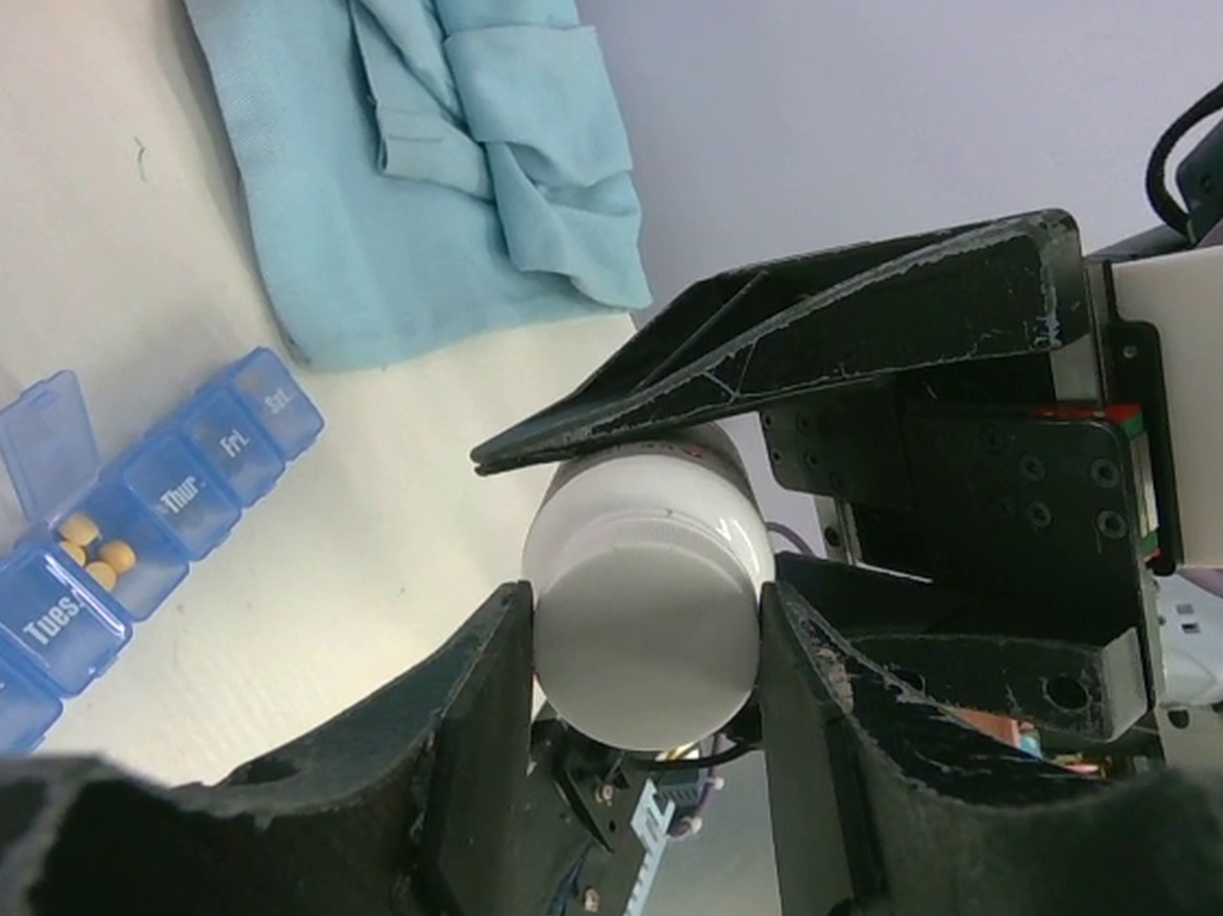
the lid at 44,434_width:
2.5 cm
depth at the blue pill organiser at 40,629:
22.6 cm
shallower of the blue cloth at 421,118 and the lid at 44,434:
the lid
